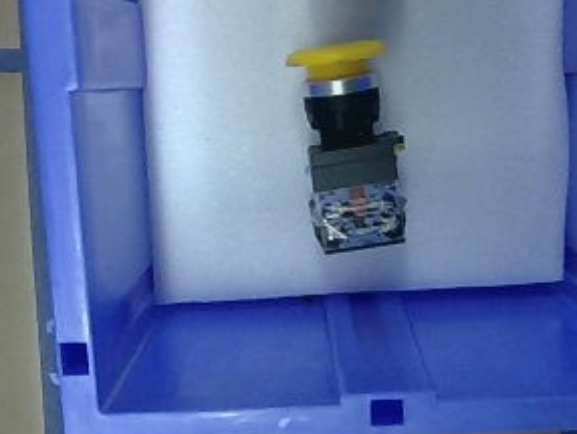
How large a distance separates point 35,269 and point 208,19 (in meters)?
0.139

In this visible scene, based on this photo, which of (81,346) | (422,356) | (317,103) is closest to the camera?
(81,346)

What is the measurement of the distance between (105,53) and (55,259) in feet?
0.239

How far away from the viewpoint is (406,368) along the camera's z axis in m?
0.322

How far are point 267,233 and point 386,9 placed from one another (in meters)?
0.102

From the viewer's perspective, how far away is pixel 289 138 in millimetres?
379

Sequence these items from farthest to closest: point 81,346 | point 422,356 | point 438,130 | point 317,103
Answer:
1. point 438,130
2. point 317,103
3. point 422,356
4. point 81,346

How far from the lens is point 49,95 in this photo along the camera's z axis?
0.284 m

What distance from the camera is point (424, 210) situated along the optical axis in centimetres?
38.3

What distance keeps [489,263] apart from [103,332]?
162 mm

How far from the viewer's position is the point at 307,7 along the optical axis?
37.0 cm

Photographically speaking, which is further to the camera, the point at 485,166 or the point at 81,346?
the point at 485,166

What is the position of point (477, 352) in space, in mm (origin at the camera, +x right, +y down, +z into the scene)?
(67, 48, 331)

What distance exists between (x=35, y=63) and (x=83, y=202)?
0.046 m

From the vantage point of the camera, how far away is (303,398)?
309 mm

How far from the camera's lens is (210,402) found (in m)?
0.310

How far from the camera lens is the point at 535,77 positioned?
0.376 meters

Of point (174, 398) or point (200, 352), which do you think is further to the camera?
point (200, 352)

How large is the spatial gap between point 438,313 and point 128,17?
164mm

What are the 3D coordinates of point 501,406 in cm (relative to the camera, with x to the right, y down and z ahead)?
(6.8, 6.1, 29.7)

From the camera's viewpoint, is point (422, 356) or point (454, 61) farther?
point (454, 61)

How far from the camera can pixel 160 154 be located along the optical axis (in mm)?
380

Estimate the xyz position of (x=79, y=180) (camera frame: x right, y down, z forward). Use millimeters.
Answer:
(-65, -11, 295)
